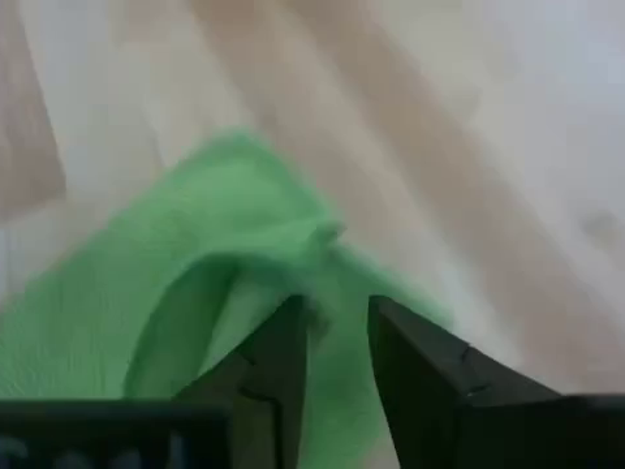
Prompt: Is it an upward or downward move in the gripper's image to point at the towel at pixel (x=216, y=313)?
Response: Down.

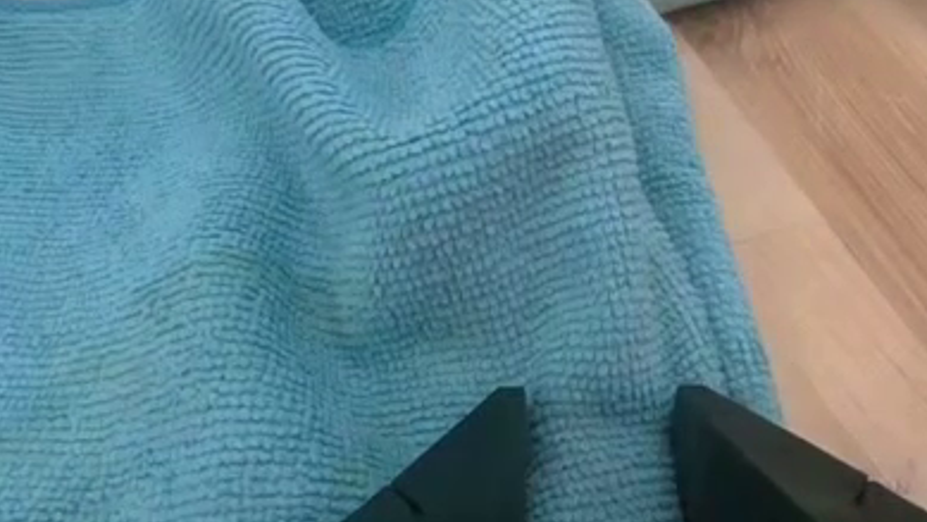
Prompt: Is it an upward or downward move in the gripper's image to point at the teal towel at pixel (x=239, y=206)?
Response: Up.

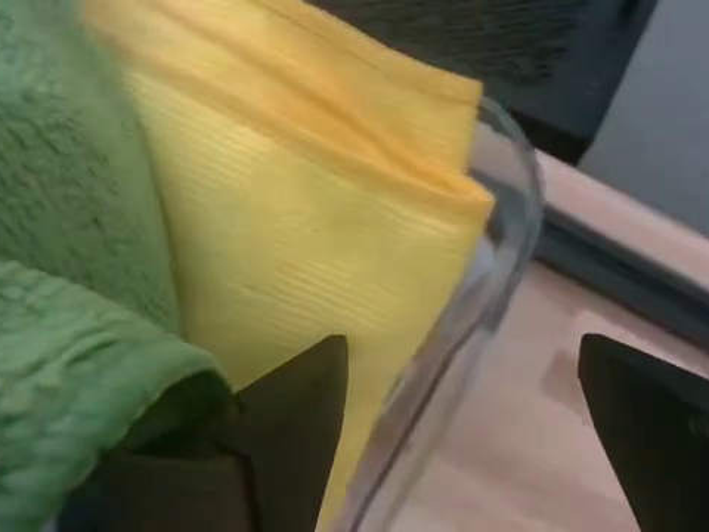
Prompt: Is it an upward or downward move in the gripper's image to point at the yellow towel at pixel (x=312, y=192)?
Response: Up.

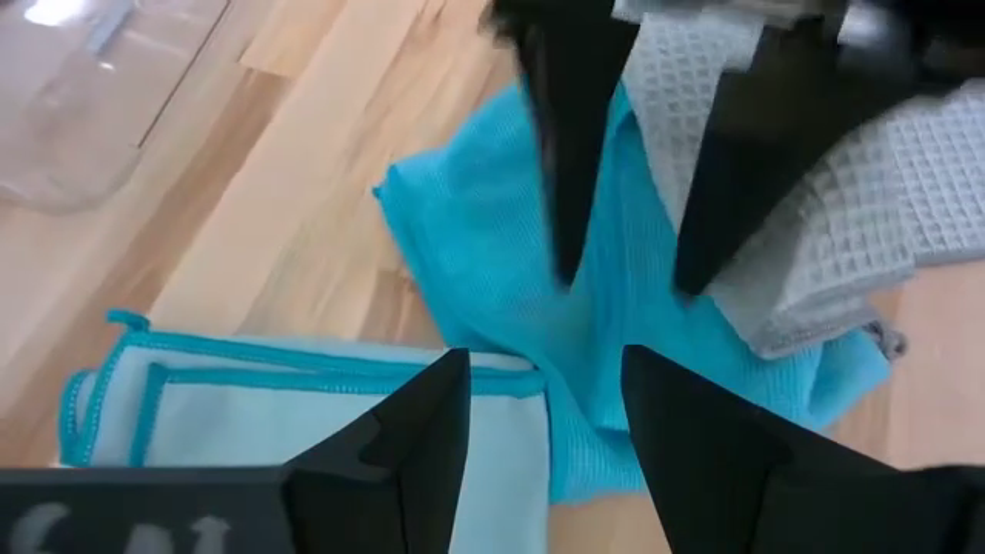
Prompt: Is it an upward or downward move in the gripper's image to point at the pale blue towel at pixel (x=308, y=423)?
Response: Down.

